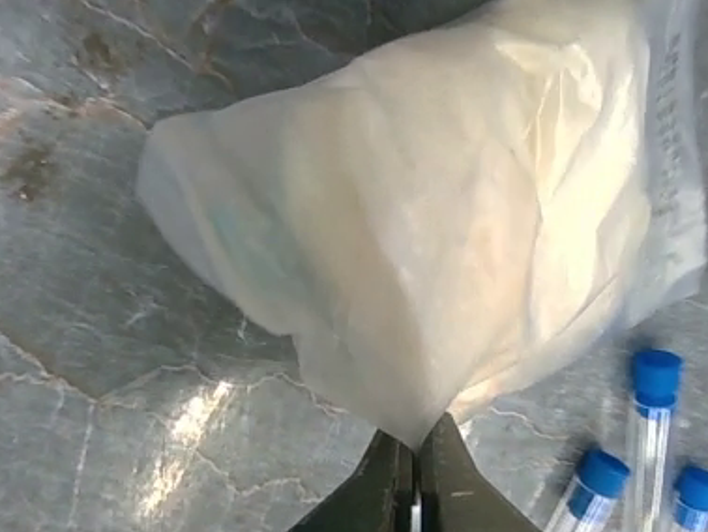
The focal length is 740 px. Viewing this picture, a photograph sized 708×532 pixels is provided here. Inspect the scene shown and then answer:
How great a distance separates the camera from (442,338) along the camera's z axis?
5.21 inches

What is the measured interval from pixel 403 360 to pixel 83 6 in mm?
82

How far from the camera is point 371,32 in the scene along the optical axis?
150 millimetres

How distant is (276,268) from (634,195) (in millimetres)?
77

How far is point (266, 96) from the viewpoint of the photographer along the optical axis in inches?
5.65

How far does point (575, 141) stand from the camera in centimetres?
14.3

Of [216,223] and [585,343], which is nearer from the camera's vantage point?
[216,223]

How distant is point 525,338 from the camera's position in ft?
0.484

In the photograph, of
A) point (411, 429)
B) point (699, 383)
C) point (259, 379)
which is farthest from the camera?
point (699, 383)

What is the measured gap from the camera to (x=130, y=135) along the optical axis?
0.142 meters

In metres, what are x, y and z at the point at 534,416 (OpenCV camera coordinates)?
(0.049, 0.041, 0.191)

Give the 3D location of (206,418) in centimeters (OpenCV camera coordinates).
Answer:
(-3.2, 3.4, 16.3)

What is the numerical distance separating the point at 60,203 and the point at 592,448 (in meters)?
0.150

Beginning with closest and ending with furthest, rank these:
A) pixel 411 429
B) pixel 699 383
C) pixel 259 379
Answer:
pixel 411 429 < pixel 259 379 < pixel 699 383

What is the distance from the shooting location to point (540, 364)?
15.8 centimetres

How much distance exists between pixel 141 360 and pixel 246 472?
37 mm

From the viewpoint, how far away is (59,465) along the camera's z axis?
0.513ft

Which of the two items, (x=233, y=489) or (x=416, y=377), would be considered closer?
(x=416, y=377)

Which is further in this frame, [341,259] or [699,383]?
[699,383]

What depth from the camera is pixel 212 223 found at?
14.1 centimetres

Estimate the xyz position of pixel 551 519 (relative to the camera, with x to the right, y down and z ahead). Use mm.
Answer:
(58, 74, 205)

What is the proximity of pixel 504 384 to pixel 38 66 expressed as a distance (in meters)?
0.106
